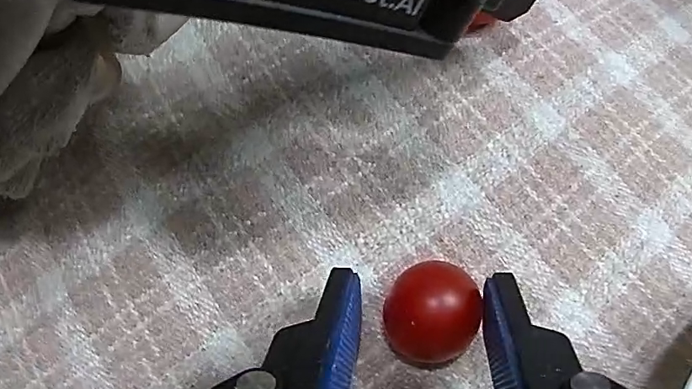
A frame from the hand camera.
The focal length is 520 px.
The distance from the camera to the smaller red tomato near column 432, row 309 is 0.115 meters.
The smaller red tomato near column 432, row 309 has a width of 0.023 meters.
